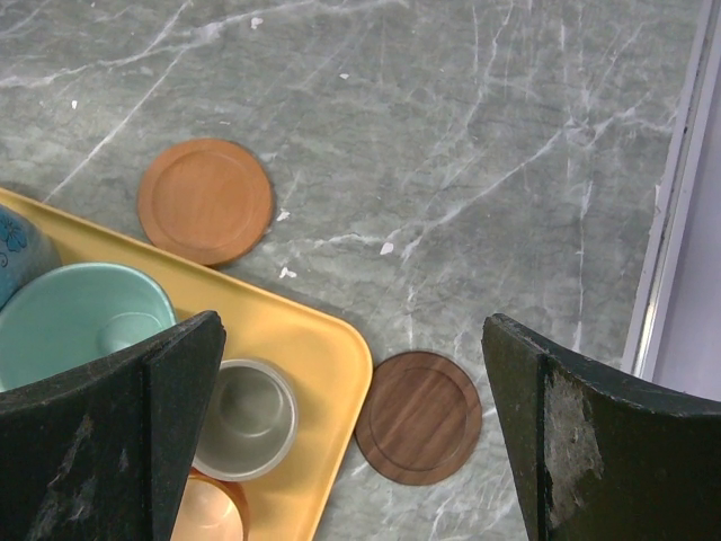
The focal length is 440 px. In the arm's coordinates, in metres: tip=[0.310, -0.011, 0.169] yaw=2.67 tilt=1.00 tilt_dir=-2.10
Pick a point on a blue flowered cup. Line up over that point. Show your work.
Blue flowered cup: pixel (28, 254)
Going straight down, the gripper lands at: (343, 317)
Gap right in the picture ≈ -0.175 m
Gap up in the picture ≈ 0.033 m
Picture right, in the arm's axes = (cos(yaw), sin(yaw)) = (cos(2.67), sin(2.67)) = (-0.891, 0.454)
Picture up, in the arm's axes = (-sin(yaw), cos(yaw)) = (-0.454, -0.891)
Move = gap right * picture right + gap up * picture up = -0.175 * (-0.891, 0.454) + 0.033 * (-0.454, -0.891) = (0.141, -0.109) m
Goal = tip + move = (0.310, -0.011) + (0.141, -0.109) = (0.451, -0.120) m
Distance to move = sqrt(0.141^2 + (-0.109)^2) = 0.178 m
Lined up before the move (within 0.02 m)? 0.178 >= 0.02, so no
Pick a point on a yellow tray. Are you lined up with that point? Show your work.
Yellow tray: pixel (319, 349)
Going straight down, the gripper lands at: (343, 317)
Gap right in the picture ≈ -0.015 m
Gap up in the picture ≈ -0.022 m
Picture right, in the arm's axes = (cos(yaw), sin(yaw)) = (cos(2.67), sin(2.67)) = (-0.891, 0.454)
Picture up, in the arm's axes = (-sin(yaw), cos(yaw)) = (-0.454, -0.891)
Move = gap right * picture right + gap up * picture up = -0.015 * (-0.891, 0.454) + (-0.022) * (-0.454, -0.891) = (0.023, 0.013) m
Goal = tip + move = (0.310, -0.011) + (0.023, 0.013) = (0.333, 0.002) m
Distance to move = sqrt(0.023^2 + 0.013^2) = 0.026 m
Lined up (within 0.02 m)? 0.026 >= 0.02, so no
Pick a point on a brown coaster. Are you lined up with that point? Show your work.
Brown coaster: pixel (421, 419)
Going straight down, the gripper lands at: (343, 317)
Gap right in the picture ≈ 0.055 m
Gap up in the picture ≈ -0.071 m
Picture right, in the arm's axes = (cos(yaw), sin(yaw)) = (cos(2.67), sin(2.67)) = (-0.891, 0.454)
Picture up, in the arm's axes = (-sin(yaw), cos(yaw)) = (-0.454, -0.891)
Move = gap right * picture right + gap up * picture up = 0.055 * (-0.891, 0.454) + (-0.071) * (-0.454, -0.891) = (-0.017, 0.088) m
Goal = tip + move = (0.310, -0.011) + (-0.017, 0.088) = (0.293, 0.077) m
Distance to move = sqrt((-0.017)^2 + 0.088^2) = 0.090 m
Lined up (within 0.02 m)? 0.090 >= 0.02, so no
